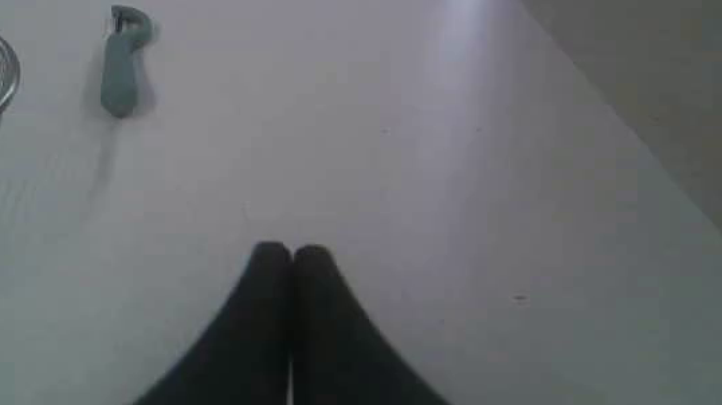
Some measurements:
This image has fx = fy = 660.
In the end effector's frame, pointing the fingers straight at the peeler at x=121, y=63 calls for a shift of 0.121 m left and 0.061 m down.
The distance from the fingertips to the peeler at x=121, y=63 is 0.396 m.
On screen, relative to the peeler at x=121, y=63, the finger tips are lower.
